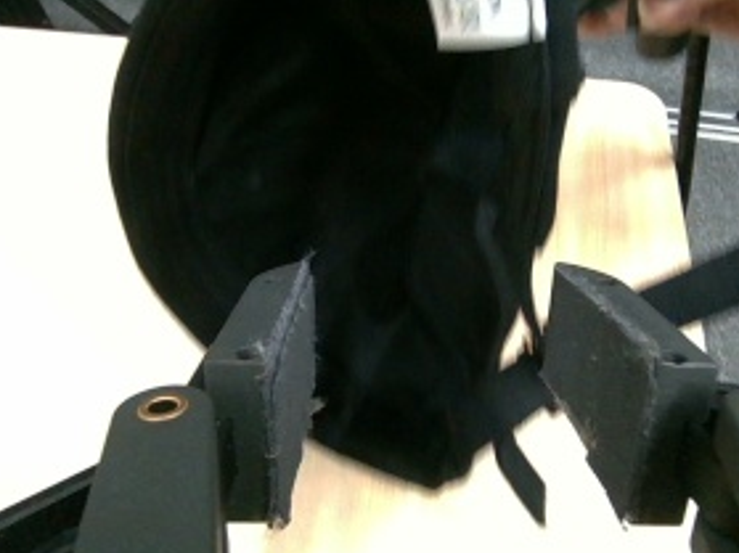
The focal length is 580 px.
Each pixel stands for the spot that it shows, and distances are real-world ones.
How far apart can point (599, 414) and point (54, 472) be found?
258 millimetres

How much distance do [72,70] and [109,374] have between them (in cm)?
24.7

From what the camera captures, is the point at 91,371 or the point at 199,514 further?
the point at 91,371

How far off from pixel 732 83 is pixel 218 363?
5.305ft

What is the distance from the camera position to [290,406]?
83 mm

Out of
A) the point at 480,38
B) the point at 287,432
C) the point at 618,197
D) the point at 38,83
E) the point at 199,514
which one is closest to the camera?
the point at 199,514

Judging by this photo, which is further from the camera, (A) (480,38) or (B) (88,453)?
(B) (88,453)

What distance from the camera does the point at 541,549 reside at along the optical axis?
24.0cm

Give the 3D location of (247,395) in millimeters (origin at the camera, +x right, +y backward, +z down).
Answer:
(-15, -73, 15)

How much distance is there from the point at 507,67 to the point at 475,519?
0.624ft

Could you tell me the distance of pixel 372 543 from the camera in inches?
9.54

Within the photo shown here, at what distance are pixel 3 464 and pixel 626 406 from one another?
0.926 ft

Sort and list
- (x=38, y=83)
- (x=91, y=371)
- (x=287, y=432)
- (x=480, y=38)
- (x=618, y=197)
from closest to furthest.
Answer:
(x=287, y=432)
(x=480, y=38)
(x=91, y=371)
(x=618, y=197)
(x=38, y=83)

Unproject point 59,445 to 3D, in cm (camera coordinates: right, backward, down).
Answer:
(-14.3, -26.7, 7.8)

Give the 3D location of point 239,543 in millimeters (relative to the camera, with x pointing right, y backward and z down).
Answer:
(-54, -243, 113)

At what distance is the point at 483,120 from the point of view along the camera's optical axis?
14.2 cm

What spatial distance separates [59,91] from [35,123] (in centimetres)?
3.1

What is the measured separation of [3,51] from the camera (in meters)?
0.425

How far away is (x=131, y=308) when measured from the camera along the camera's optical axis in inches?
12.02

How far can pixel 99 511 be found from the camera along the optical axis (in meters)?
0.053

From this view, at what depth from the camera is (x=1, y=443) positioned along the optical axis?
0.880 ft

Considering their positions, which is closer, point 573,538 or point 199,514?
point 199,514

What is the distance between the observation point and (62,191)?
35.1 centimetres
